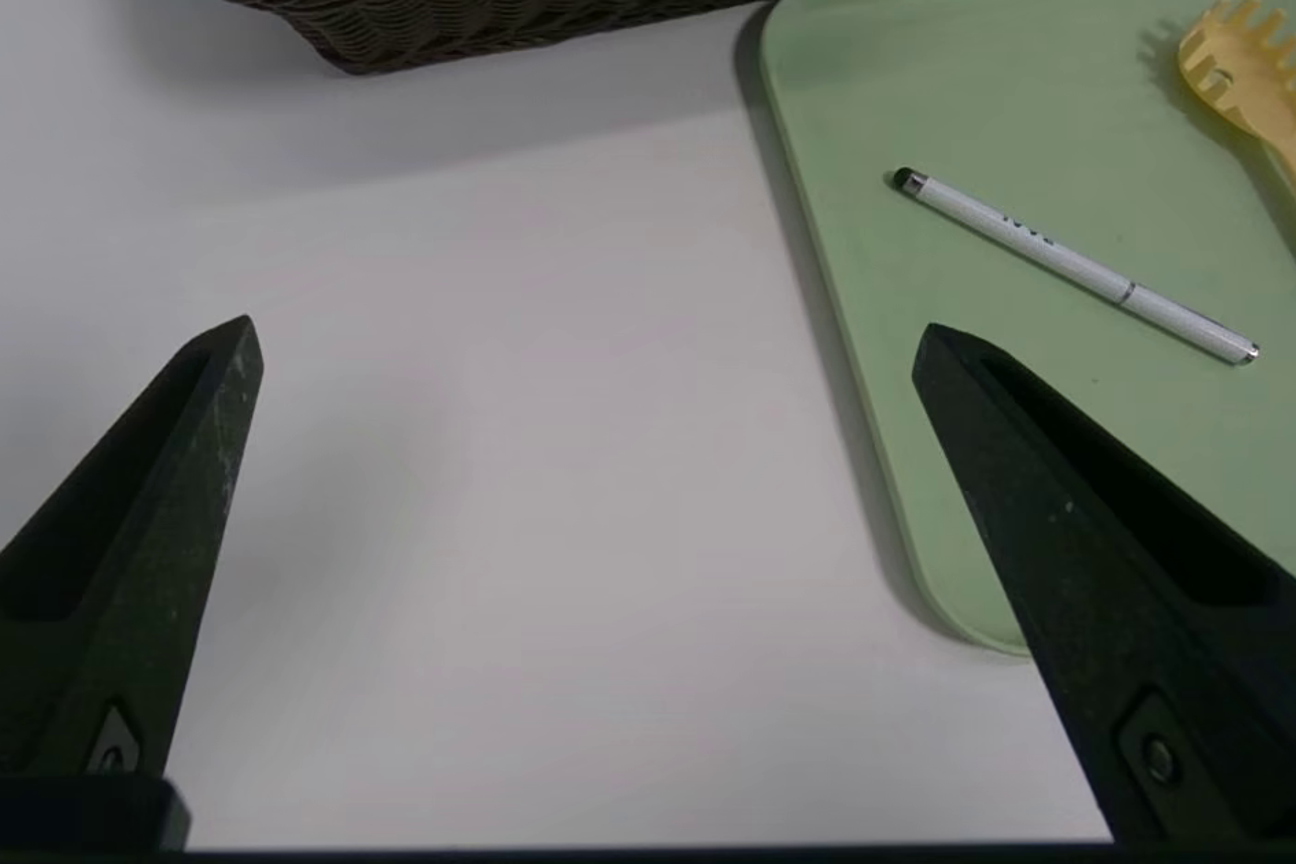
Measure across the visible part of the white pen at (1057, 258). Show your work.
True size ≈ 14.0 cm
Edges: (895, 176), (1254, 359)
Apparent size = √((1254 − 895)² + (359 − 176)²) = 403 px
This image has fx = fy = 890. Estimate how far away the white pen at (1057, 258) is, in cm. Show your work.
Distance = focal length × true size ÷ apparent size = 890 × 14.0 ÷ 403 = 30.9 cm
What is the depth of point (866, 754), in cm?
28.5
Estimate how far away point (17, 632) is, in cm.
7.2
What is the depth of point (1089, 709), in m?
0.09
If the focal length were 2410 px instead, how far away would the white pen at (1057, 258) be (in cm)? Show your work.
Distance = focal length × true size ÷ apparent size = 2410 × 14.0 ÷ 403 = 83.7 cm
